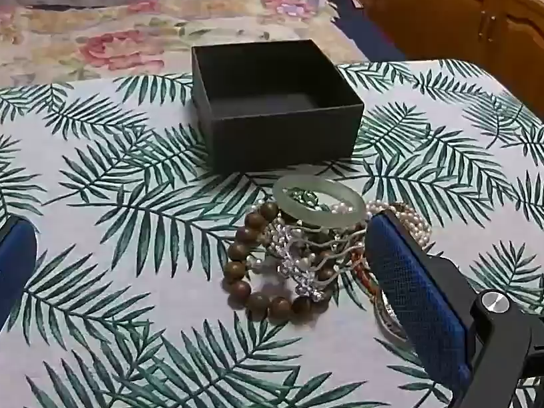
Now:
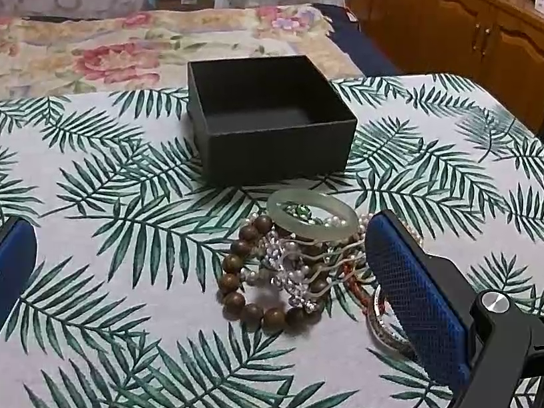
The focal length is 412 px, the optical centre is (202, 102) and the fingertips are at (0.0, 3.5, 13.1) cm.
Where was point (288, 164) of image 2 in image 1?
[293, 149]
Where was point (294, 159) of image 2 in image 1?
[299, 145]
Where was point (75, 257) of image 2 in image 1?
[78, 245]
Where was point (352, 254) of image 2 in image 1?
[359, 242]
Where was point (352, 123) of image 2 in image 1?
[358, 108]
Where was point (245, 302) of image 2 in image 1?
[250, 290]
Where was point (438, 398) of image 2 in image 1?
[445, 390]
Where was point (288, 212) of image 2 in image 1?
[295, 198]
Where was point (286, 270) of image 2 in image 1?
[293, 258]
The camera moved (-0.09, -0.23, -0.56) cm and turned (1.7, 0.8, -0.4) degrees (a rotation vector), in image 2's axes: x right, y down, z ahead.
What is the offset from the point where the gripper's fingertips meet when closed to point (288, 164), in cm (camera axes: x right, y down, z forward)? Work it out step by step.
In image 1: (293, 149)
Lens distortion: small
Corrected for the turn = (293, 149) rotated by (-1.7, -0.8, 0.4) degrees = (287, 162)
Disparity in y = 162 − 164 = -2 px, too small to triangulate
Depth by eye ≈ 33.6 cm
Right of the camera ≈ 7.2 cm
Down from the camera ≈ 5.2 cm
Offset = (right, down, depth) − fingertips = (7.2, 5.2, 33.6) − (0.0, 3.5, 13.1) = (7.2, 1.7, 20.5) cm
If I closed now, would that point be between the fingertips? no
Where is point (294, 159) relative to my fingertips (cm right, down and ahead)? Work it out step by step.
In image 1: (299, 145)
Lens distortion: small
Corrected for the turn = (299, 145) rotated by (-1.7, -0.8, 0.4) degrees = (293, 158)
Disparity in x = 293 − 294 = -1 px, too small to triangulate
Depth by eye ≈ 33.4 cm
Right of the camera ≈ 7.6 cm
Down from the camera ≈ 4.8 cm
Offset = (right, down, depth) − fingertips = (7.6, 4.8, 33.4) − (0.0, 3.5, 13.1) = (7.6, 1.3, 20.3) cm
If I closed now, would that point be between the fingertips? no
